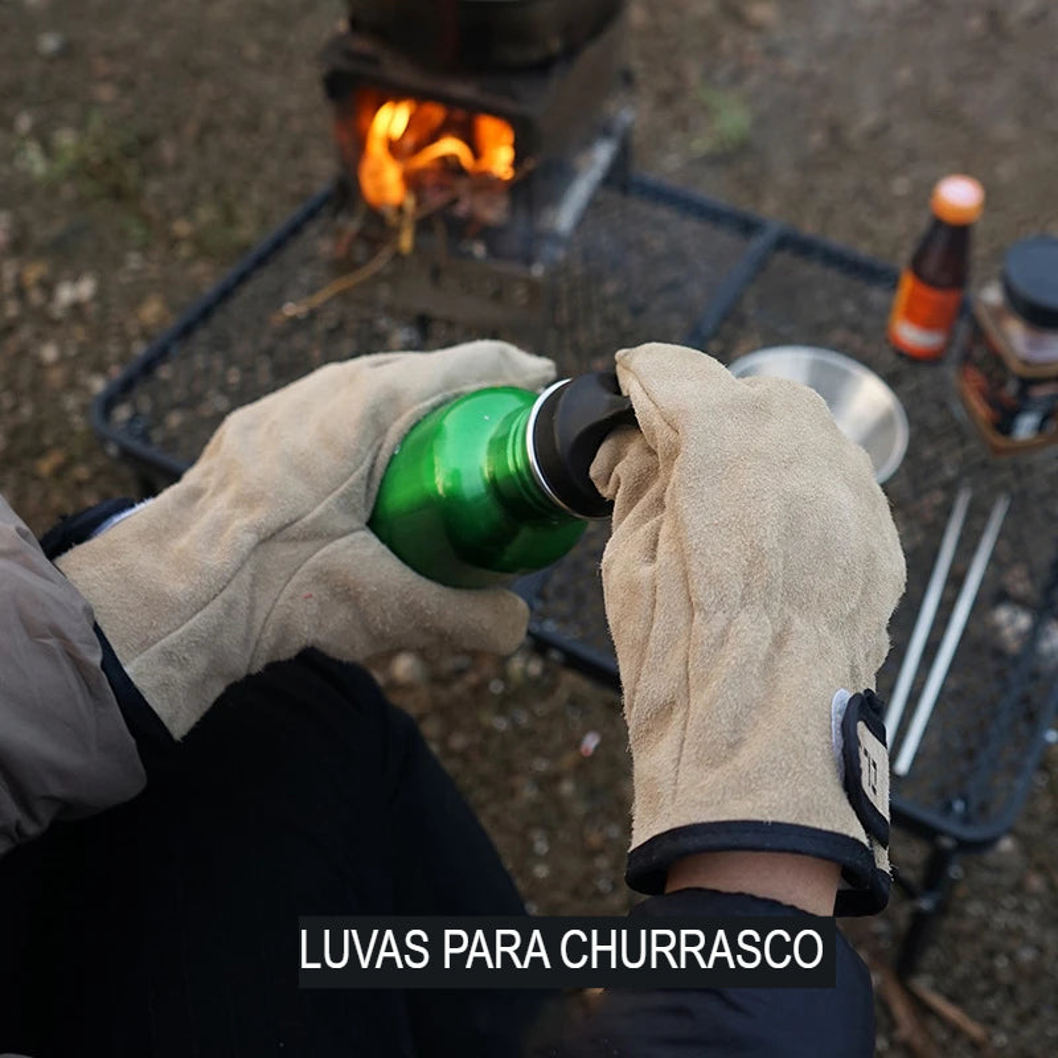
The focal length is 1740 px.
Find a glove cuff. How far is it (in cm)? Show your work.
Pixel: (767, 841)
Edges: (632, 849), (886, 870)
Size in pixels = sqrt((886 - 632)^2 + (870 - 849)^2) = 255 px
True size ≈ 10.6 cm
Depth = focal length * true size / size in pixels = 1740 * 10.6 / 255 = 72.3 cm
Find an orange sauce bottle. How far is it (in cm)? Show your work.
Pixel: (936, 271)
Edges: (911, 356), (966, 176)
Size in pixels = sqrt((966 - 911)^2 + (356 - 176)^2) = 188 px
True size ≈ 13.0 cm
Depth = focal length * true size / size in pixels = 1740 * 13.0 / 188 = 120.3 cm
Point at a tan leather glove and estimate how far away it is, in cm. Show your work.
Pixel: (747, 622)
Edges: (712, 360), (839, 911)
Size in pixels = sqrt((839 - 712)^2 + (911 - 360)^2) = 565 px
True size ≈ 24.4 cm
Depth = focal length * true size / size in pixels = 1740 * 24.4 / 565 = 75.1 cm
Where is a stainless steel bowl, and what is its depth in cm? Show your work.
Pixel: (841, 397)
Edges: (758, 349), (906, 443)
Size in pixels = sqrt((906 - 758)^2 + (443 - 349)^2) = 175 px
True size ≈ 12.2 cm
Depth = focal length * true size / size in pixels = 1740 * 12.2 / 175 = 121.3 cm
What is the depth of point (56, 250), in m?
1.565
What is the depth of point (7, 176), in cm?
163.2
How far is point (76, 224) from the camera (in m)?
1.588
